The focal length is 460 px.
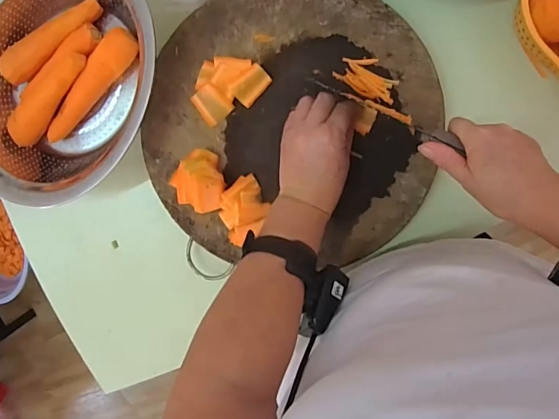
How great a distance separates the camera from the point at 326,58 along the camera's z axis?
483 millimetres

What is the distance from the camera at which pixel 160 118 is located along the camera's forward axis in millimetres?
503

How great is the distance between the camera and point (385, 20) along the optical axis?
0.468m

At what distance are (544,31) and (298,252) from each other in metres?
0.352

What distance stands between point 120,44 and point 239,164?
20.4 centimetres

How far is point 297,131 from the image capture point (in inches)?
17.37

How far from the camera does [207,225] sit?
52.3cm

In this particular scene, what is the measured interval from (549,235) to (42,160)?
0.577 meters

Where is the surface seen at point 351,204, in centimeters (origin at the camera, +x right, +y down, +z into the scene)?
(8.0, -0.5, 50.5)

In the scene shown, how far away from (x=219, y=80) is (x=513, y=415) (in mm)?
425

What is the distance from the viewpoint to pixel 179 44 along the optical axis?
491 mm

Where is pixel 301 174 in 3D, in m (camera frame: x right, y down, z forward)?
(0.021, -0.034, 0.442)

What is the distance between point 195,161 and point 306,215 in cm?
13.9

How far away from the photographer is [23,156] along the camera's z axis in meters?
0.526

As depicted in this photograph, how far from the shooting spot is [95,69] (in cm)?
49.7

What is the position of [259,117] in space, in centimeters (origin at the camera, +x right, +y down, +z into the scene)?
(-2.3, -10.1, 49.8)

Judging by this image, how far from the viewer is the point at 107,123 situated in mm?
549
